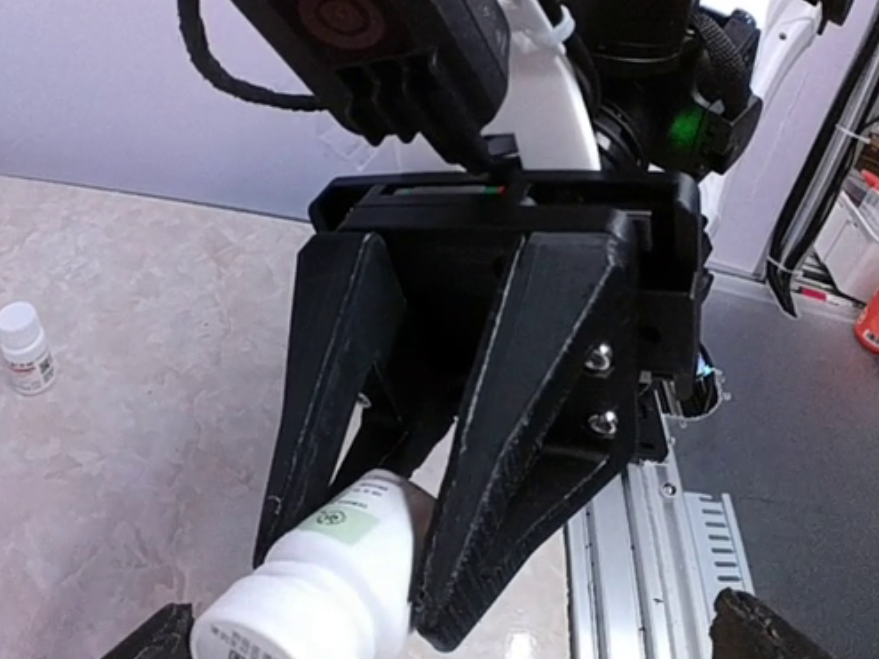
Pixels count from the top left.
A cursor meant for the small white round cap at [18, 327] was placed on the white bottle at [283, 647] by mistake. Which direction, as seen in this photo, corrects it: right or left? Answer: left
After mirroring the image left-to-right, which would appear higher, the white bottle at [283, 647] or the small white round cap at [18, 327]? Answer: the small white round cap
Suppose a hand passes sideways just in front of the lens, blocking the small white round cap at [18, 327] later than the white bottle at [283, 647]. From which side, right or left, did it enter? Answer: right
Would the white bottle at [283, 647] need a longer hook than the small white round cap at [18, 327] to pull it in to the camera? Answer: no
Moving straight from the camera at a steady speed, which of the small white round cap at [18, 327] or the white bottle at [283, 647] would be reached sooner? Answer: the white bottle
